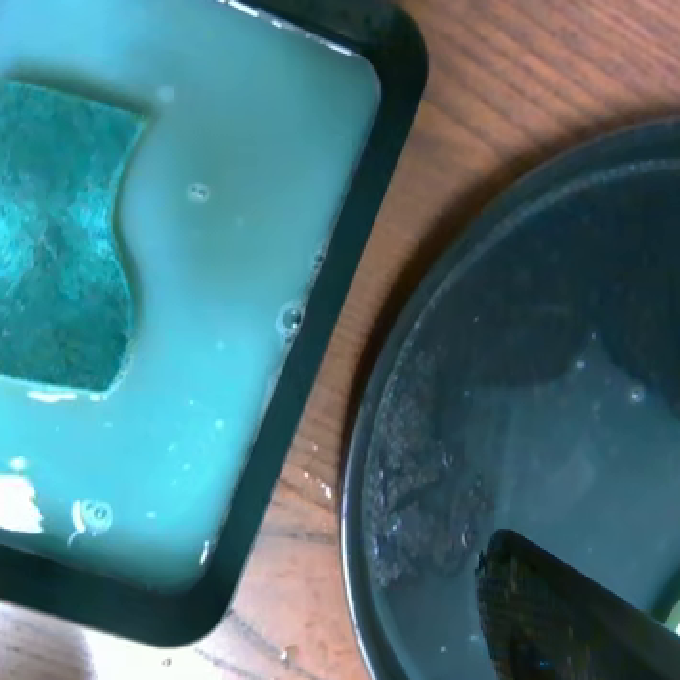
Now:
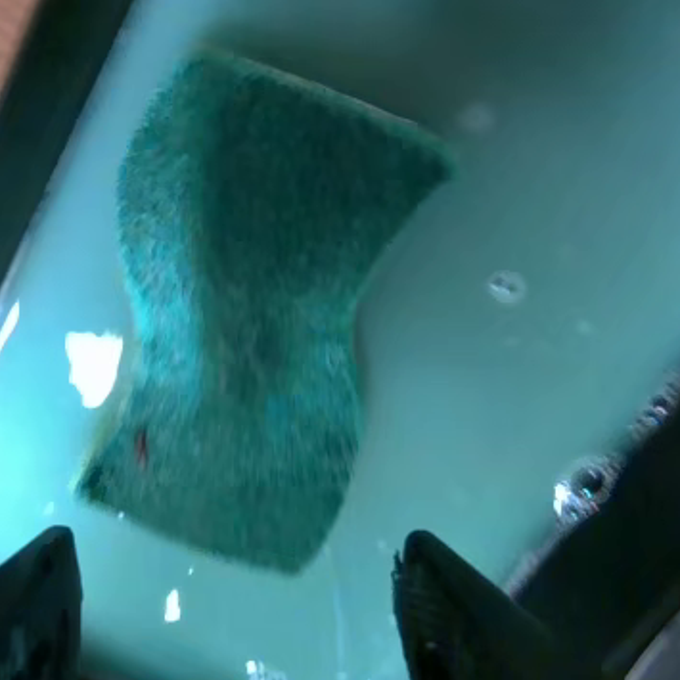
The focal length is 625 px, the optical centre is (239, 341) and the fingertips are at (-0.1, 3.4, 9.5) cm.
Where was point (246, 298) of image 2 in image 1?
[35, 206]
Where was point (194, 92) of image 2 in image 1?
out of view
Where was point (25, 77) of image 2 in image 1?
out of view
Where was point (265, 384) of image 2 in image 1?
[58, 260]
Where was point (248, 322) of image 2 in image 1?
[39, 220]
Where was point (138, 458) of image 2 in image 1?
out of view
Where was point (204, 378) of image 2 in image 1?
[21, 264]
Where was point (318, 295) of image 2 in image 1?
[81, 205]
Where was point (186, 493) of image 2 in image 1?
[21, 341]
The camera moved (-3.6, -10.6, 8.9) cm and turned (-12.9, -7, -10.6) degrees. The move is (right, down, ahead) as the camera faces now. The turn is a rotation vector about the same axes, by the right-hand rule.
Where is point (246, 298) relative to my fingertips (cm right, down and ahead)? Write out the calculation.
Match in image 1: (35, 206)
Lens distortion: small
Without the rotation = (35, 206) rotated by (12.9, 7, 10.6) degrees = (146, 24)
Shift in y = 24 − 298 = -274 px
Pixels from centre = 24 − 341 = -317 px
Depth = (focal length × move down − pixels from centre × move ahead) / shift = (625 × (-10.6) − (-317) × 8.9) / (-274) = (-6625 − (-2821.3)) / (-274) = -3803.7 / (-274) = 13.9 cm
Right of the camera = (x − centre x) × depth / focal length = (246 − 239) × 13.9 / 625 = 0.2 cm
Down from the camera = (y − centre y) × depth / focal length = (298 − 341) × 13.9 / 625 = -1.0 cm
Offset = (right, down, depth) − fingertips = (0.2, -1.0, 13.9) − (-0.1, 3.4, 9.5) = (0.3, -4.4, 4.4) cm
Between the fingers? no
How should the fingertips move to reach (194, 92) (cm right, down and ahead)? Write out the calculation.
Match in image 1: out of view, so can't triangulate
Depth by eye ≈ 13.2 cm
Right of the camera = (x − centre x) × depth / focal length = (194 − 239) × 13.2 / 625 = -1.0 cm
Down from the camera = (y − centre y) × depth / focal length = (92 − 341) × 13.2 / 625 = -5.3 cm
Offset = (right, down, depth) − fingertips = (-1.0, -5.3, 13.2) − (-0.1, 3.4, 9.5) = (-0.9, -8.7, 3.7) cm
Between the fingers? no
